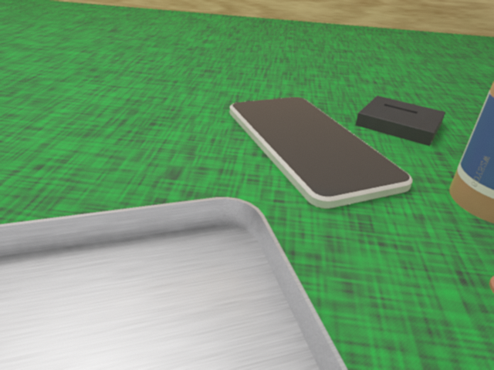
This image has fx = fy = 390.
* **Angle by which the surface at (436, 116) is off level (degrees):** 0 degrees
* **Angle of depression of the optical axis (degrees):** 33 degrees
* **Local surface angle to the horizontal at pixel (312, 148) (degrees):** 0 degrees
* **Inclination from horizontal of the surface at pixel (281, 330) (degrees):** 0 degrees
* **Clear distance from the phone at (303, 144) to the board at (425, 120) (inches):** 0.9 inches
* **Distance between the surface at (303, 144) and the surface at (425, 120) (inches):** 4.5 inches
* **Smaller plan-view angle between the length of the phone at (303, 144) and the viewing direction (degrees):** 24 degrees
